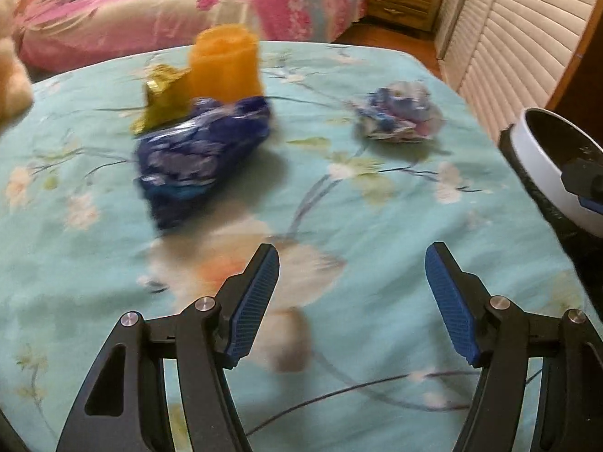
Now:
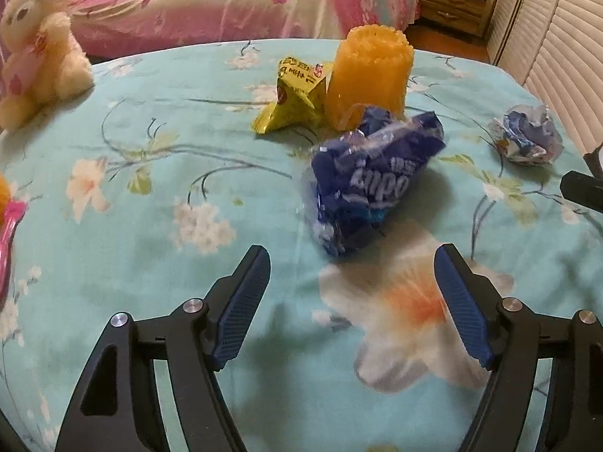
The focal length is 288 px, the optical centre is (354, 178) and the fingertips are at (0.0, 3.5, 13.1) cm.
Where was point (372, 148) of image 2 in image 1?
[179, 134]
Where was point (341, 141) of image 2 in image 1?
[161, 131]
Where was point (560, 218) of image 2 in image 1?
[433, 196]
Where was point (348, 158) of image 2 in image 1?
[151, 144]
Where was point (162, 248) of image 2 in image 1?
[57, 230]
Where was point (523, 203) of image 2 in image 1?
[378, 181]
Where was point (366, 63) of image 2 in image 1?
[207, 61]
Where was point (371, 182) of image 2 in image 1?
[173, 163]
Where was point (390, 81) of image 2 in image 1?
[230, 74]
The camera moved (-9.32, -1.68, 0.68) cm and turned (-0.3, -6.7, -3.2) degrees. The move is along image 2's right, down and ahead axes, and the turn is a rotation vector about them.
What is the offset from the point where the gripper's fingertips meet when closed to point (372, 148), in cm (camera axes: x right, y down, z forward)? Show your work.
In image 1: (179, 134)
Lens distortion: too large to triangulate
Depth ≈ 14.6 cm
Right of the camera = (x - centre x) × depth / focal length = (372 - 354) × 14.6 / 288 = 0.9 cm
Down from the camera = (y - centre y) × depth / focal length = (148 - 178) × 14.6 / 288 = -1.5 cm
From the fingertips = (right, down, depth) - fingertips = (0.9, -1.5, 14.6) - (0.0, 3.5, 13.1) = (0.9, -5.0, 1.5) cm
Between the fingers? no
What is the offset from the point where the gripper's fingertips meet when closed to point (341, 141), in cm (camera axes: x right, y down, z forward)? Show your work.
In image 1: (161, 131)
Lens distortion: too large to triangulate
Depth ≈ 14.9 cm
Right of the camera = (x - centre x) × depth / focal length = (341 - 354) × 14.9 / 288 = -0.7 cm
Down from the camera = (y - centre y) × depth / focal length = (141 - 178) × 14.9 / 288 = -1.9 cm
From the fingertips = (right, down, depth) - fingertips = (-0.7, -1.9, 14.9) - (0.0, 3.5, 13.1) = (-0.7, -5.4, 1.8) cm
Between the fingers? no
